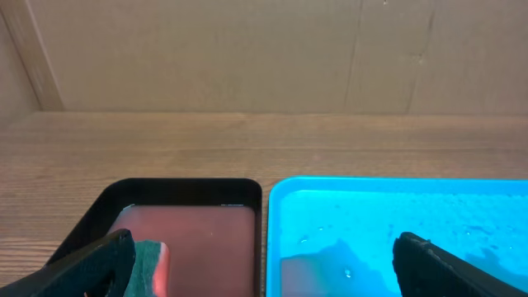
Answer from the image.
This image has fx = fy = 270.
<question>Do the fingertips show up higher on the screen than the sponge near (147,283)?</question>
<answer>yes</answer>
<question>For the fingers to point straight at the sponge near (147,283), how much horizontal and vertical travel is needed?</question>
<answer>left: 10.0 cm, down: 13.0 cm</answer>
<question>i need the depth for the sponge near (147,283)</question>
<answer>22.6 cm</answer>
